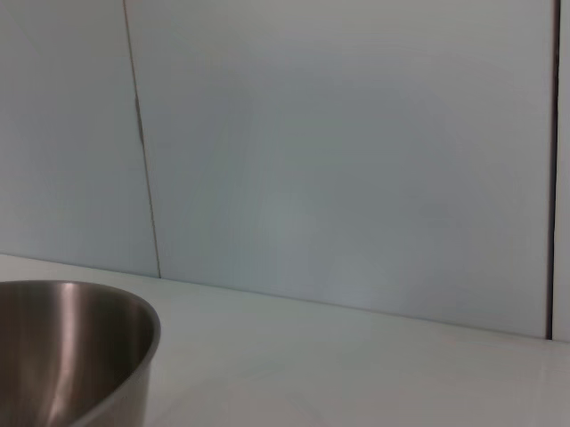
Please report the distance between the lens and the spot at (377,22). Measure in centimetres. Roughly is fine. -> 44 cm.
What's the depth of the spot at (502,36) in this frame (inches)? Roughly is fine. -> 16 in.
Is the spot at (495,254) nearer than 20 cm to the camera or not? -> No.
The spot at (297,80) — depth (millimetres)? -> 491 mm.
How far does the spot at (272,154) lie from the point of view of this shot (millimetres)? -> 523 mm.
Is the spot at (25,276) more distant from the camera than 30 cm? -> Yes.
